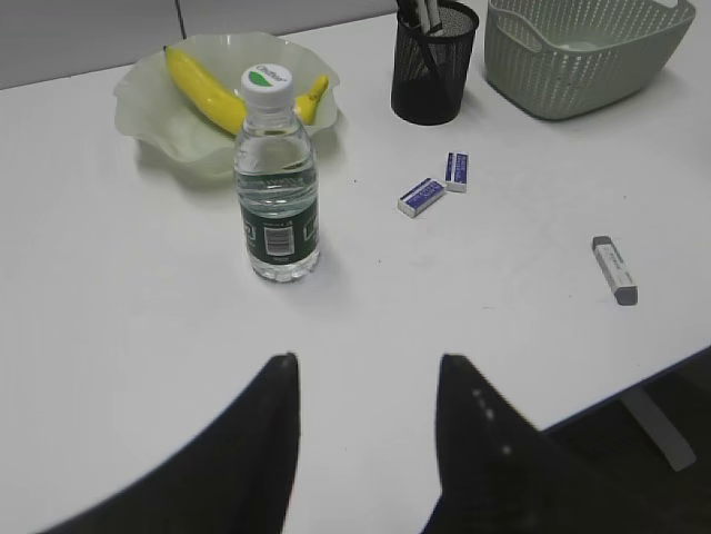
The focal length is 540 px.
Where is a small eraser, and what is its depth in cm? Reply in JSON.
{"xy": [618, 277], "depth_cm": 44.5}
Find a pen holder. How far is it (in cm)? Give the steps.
Position in the image: (430, 63)
Edge pixels: (395, 59), (468, 65)
Apparent span = sqrt((468 - 395)^2 + (65 - 59)^2) = 73 px
Actual span: about 7.4 cm
Distance = focal length * actual span / apparent span = 540 * 7.4 / 73 = 54.7 cm
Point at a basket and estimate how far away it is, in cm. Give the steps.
Position in the image: (563, 58)
Edge pixels: (486, 60), (667, 60)
Apparent span = 667 - 486 = 181 px
Actual span: about 19.2 cm
Distance = focal length * actual span / apparent span = 540 * 19.2 / 181 = 57.3 cm
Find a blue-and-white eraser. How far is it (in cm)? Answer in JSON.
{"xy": [458, 160], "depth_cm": 53.5}
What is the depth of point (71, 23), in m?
0.60
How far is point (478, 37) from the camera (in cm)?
72.1
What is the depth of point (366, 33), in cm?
71.8
